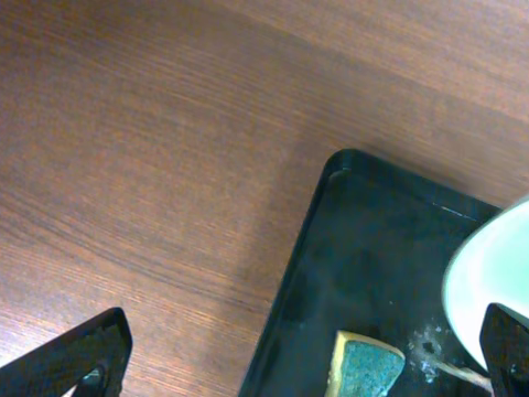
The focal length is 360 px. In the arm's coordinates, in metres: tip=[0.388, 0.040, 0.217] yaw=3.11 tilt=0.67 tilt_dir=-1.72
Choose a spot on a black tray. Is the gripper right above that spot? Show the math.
Black tray: at (389, 222)
Spot straight below the gripper: (282, 291)
Error right in the image ≈ 0.099 m
Error up in the image ≈ 0.063 m
Image right, in the arm's axes = (cos(yaw), sin(yaw)) = (cos(3.11), sin(3.11)) = (-1.000, 0.032)
Image up, in the arm's axes = (-sin(yaw), cos(yaw)) = (-0.032, -1.000)
Move = error right * image right + error up * image up = 0.099 * (-1.000, 0.032) + 0.063 * (-0.032, -1.000) = (-0.101, -0.060) m
New position = tip + move = (0.388, 0.040) + (-0.101, -0.060) = (0.287, -0.020) m
Length of the move = sqrt((-0.101)^2 + (-0.060)^2) = 0.117 m
Lined up (within 0.02 m)? 0.117 >= 0.02, so no
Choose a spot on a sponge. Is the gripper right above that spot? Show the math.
Sponge: at (367, 360)
Spot straight below the gripper: (282, 291)
Error right in the image ≈ 0.069 m
Error up in the image ≈ -0.052 m
Image right, in the arm's axes = (cos(yaw), sin(yaw)) = (cos(3.11), sin(3.11)) = (-1.000, 0.032)
Image up, in the arm's axes = (-sin(yaw), cos(yaw)) = (-0.032, -1.000)
Move = error right * image right + error up * image up = 0.069 * (-1.000, 0.032) + (-0.052) * (-0.032, -1.000) = (-0.067, 0.054) m
New position = tip + move = (0.388, 0.040) + (-0.067, 0.054) = (0.321, 0.094) m
Length of the move = sqrt((-0.067)^2 + 0.054^2) = 0.086 m
Lined up (within 0.02 m)? 0.086 >= 0.02, so no
